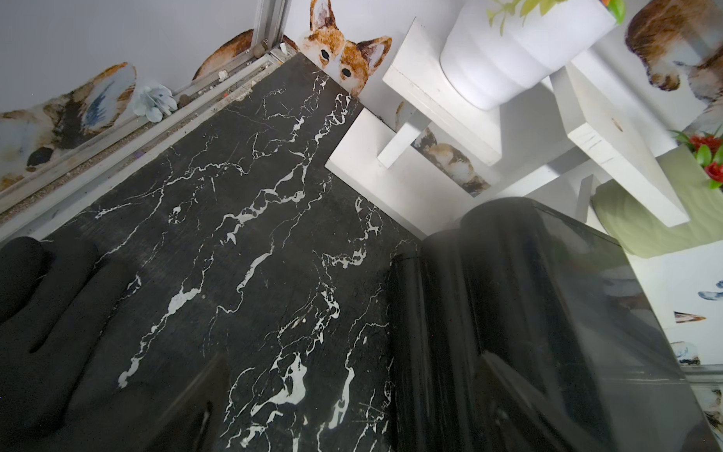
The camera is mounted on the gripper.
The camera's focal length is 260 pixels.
Is the point at (168,110) at less than 15 centimetres from the camera? nope
Along the viewing direction, how far away is the point at (501,185)? No need to be exact. 38 centimetres
From where this photo was taken, how far away is the point at (269,406)? No need to be exact. 23 centimetres
